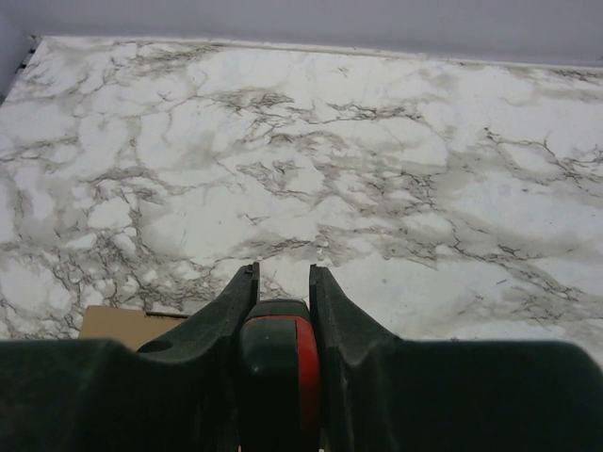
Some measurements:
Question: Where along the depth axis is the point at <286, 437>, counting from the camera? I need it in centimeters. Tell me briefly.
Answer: Approximately 8.5 cm.

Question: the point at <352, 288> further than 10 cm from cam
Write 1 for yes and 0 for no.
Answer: 1

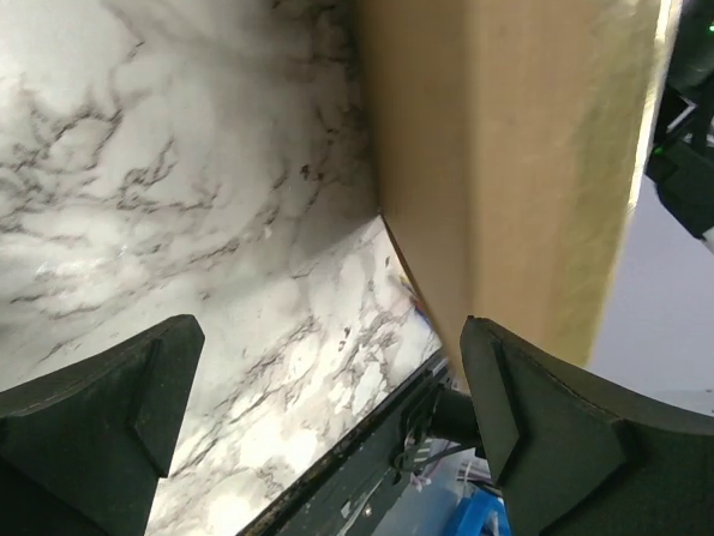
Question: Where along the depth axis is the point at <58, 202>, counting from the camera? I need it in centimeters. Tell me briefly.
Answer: Approximately 14.8 cm.

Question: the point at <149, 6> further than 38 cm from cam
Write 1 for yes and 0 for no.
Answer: 0

